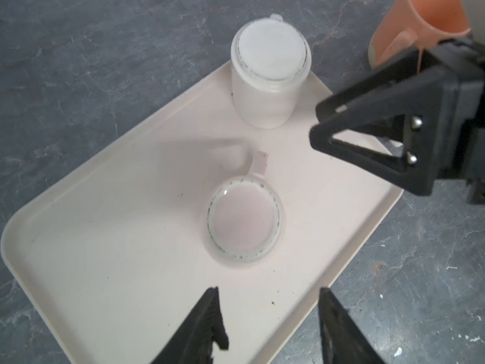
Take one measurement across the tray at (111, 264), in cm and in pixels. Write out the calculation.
True span ≈ 27.3 cm
Opposite edges: (131, 129), (284, 342)
Apparent span = √((284 − 131)² + (342 − 129)²) = 262 px
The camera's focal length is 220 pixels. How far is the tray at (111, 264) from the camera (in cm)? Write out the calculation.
Distance from the camera = focal length × true span / apparent span = 220 × 27.3 / 262 = 22.9 cm
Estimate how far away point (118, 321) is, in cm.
21.4
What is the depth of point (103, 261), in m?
0.225
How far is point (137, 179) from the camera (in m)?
0.249
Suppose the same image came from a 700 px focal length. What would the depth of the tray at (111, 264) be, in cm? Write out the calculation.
Distance from the camera = focal length × true span / apparent span = 700 × 27.3 / 262 = 72.9 cm
